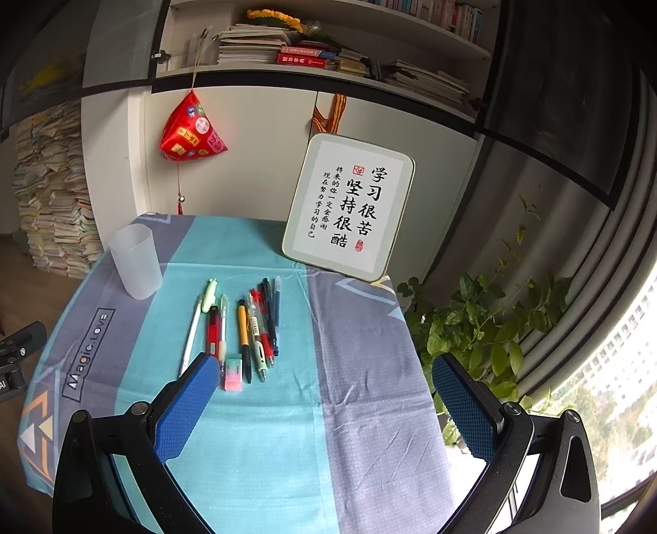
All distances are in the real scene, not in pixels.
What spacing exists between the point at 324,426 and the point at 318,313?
174 mm

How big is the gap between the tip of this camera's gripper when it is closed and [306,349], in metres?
0.209

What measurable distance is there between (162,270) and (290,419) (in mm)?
327

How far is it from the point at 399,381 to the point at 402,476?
0.131 metres

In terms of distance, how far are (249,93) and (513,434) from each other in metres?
0.767

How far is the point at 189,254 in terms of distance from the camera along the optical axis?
1.390ft

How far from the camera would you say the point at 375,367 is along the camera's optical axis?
1.070 ft

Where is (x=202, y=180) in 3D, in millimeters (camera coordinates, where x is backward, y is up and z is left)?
(-670, 309, 383)

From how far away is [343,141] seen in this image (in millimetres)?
402

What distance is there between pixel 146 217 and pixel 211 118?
1.067 feet

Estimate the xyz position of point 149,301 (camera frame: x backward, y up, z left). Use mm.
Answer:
(-324, -32, 277)

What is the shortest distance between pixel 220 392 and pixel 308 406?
0.103m

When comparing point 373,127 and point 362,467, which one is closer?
point 362,467

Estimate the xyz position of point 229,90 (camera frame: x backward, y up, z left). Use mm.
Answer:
(-503, 513, 262)

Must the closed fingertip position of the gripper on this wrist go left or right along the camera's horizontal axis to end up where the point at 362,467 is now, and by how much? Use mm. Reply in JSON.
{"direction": "right", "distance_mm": 37}

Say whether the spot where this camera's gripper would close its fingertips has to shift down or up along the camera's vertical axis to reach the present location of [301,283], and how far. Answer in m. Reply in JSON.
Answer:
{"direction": "up", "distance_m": 0.032}

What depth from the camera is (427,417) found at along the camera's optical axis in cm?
27.2

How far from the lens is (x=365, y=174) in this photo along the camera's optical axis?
1.353 ft

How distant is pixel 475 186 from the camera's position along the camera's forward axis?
0.753m

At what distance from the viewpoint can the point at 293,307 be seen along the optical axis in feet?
1.252

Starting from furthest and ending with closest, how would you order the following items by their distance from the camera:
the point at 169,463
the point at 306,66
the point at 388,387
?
1. the point at 306,66
2. the point at 388,387
3. the point at 169,463

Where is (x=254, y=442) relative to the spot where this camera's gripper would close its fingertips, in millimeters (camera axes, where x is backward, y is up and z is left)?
(-90, -133, 77)

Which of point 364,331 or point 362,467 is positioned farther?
point 364,331

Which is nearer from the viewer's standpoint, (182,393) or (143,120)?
(182,393)

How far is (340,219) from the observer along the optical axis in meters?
0.436

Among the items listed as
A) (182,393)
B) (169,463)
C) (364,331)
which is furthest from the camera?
(364,331)

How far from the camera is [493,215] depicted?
0.685 m
